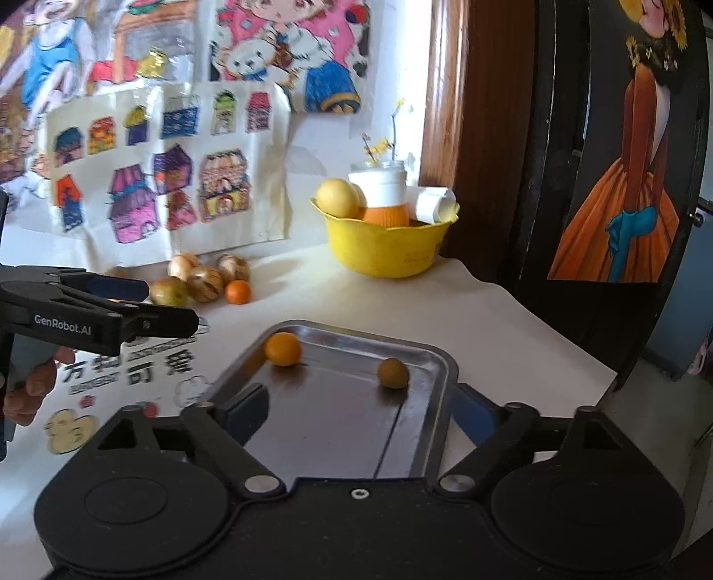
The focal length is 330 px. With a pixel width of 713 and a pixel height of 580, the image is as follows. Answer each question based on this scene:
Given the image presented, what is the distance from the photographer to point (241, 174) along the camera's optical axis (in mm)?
457

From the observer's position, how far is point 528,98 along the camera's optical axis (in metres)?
0.502

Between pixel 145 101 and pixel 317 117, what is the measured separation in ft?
0.896

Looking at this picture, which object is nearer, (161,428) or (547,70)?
(161,428)

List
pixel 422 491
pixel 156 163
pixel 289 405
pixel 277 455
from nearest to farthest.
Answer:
1. pixel 422 491
2. pixel 277 455
3. pixel 289 405
4. pixel 156 163

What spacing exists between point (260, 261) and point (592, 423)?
52.2cm

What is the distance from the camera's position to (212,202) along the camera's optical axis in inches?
17.83

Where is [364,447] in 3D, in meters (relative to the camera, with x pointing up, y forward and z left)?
(-0.115, 0.258, -0.005)

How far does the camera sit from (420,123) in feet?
1.667

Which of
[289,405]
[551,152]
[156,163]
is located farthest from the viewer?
[551,152]

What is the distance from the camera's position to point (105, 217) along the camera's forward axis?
1.174 feet

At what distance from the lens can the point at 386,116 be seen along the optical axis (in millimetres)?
520

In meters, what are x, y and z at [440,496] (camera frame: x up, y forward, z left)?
(-0.034, 0.053, -0.015)

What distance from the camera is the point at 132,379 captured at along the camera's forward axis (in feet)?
1.037

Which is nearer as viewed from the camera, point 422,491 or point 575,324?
point 422,491

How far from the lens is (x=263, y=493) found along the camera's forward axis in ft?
0.172

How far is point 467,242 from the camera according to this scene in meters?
0.658

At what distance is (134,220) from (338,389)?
374mm

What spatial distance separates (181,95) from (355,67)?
281mm

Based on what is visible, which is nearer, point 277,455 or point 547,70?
point 277,455

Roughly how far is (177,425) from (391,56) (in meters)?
0.611

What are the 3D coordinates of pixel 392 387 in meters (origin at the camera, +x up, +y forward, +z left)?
(-0.074, 0.306, -0.032)

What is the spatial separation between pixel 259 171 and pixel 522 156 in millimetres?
520
